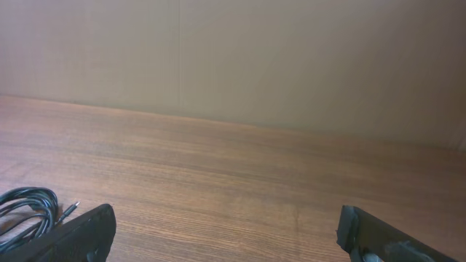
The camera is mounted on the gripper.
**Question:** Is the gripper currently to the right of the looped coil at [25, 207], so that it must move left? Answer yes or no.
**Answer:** yes

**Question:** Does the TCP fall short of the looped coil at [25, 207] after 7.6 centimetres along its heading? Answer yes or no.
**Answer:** yes

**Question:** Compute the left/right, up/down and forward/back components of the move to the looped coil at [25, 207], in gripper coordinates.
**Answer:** left: 28.4 centimetres / down: 16.0 centimetres / forward: 17.6 centimetres

